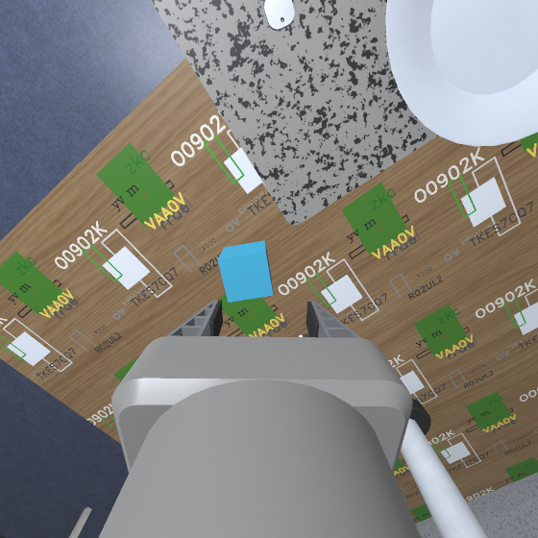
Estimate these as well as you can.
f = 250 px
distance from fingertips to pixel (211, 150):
20.4cm
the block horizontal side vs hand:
left
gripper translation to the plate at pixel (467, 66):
right by 20.7cm, then up by 19.4cm, then forward by 15.6cm
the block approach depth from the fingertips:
10.5cm
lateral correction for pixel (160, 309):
left
